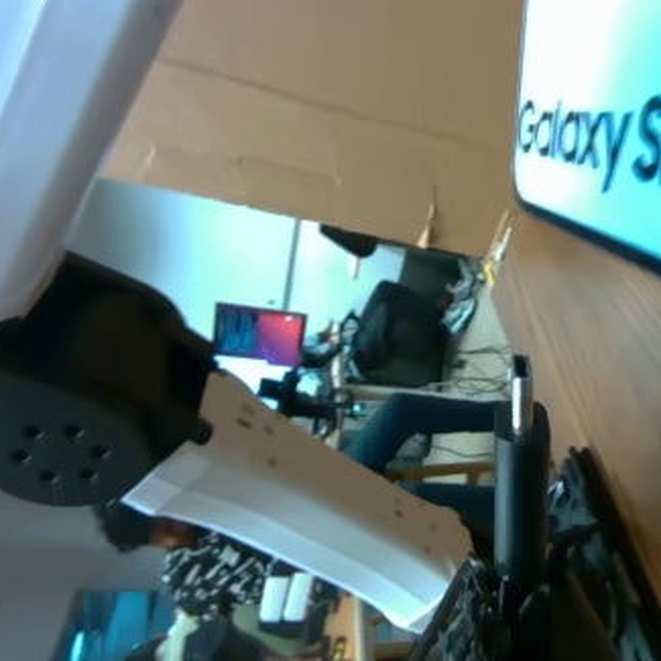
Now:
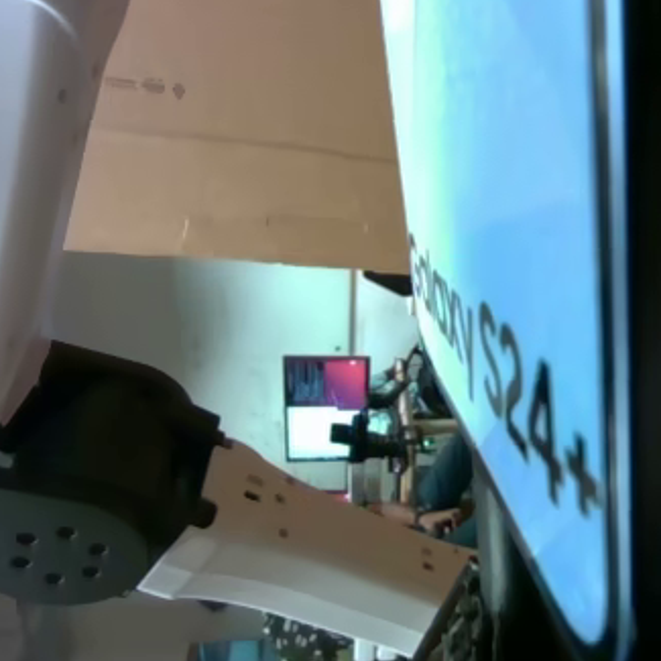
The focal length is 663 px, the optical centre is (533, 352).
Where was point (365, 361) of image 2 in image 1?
[301, 318]
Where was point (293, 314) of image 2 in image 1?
[231, 262]
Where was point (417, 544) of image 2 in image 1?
[389, 491]
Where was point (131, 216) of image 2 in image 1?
hidden
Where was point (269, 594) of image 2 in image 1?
[248, 521]
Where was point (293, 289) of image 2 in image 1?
[234, 237]
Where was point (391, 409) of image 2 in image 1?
[323, 370]
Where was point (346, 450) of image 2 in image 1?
[274, 406]
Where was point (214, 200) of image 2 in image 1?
[186, 131]
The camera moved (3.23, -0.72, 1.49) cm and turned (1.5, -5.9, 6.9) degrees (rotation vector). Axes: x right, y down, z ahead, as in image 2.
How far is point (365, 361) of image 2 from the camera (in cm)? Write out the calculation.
In image 1: (301, 318)
Lens distortion: small
Corrected for the turn = (301, 318) rotated by (-1.5, 5.9, -6.9) degrees = (374, 359)
Disparity in x = 374 - 365 = 9 px, too small to triangulate
Depth ≈ 228.8 cm
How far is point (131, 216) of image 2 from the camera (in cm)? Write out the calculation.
In image 1: hidden, so can't triangulate
Depth ≈ 72.7 cm
